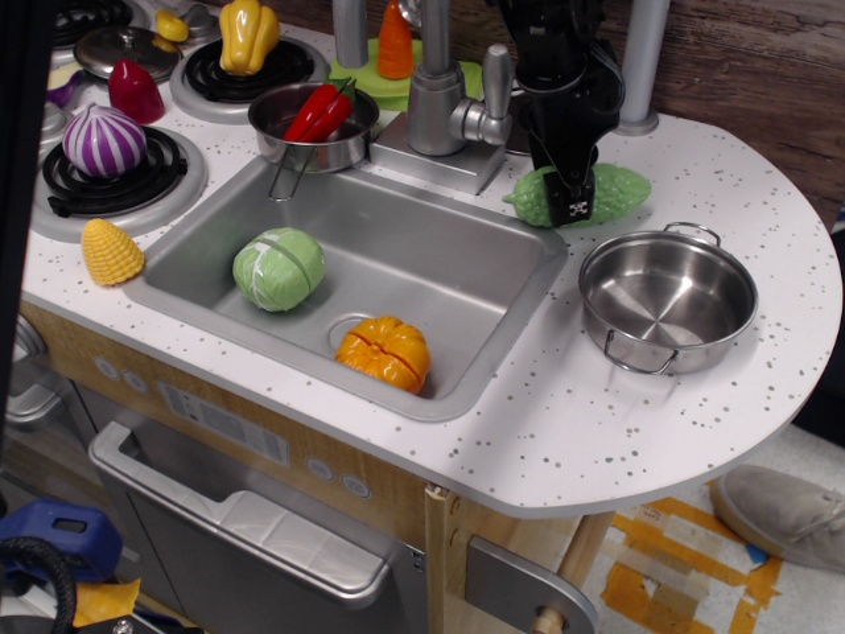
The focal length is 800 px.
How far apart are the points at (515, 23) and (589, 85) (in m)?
0.06
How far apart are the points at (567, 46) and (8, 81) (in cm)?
32.8
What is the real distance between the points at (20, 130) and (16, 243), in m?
0.02
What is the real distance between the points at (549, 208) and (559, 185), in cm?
2.3
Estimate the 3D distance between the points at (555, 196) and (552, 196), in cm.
0.2
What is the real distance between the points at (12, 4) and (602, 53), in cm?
36.1
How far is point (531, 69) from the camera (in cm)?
44.7
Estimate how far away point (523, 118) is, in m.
0.53
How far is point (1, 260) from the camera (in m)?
0.17
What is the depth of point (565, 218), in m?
0.53
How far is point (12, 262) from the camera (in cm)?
17.0
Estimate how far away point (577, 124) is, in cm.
47.6
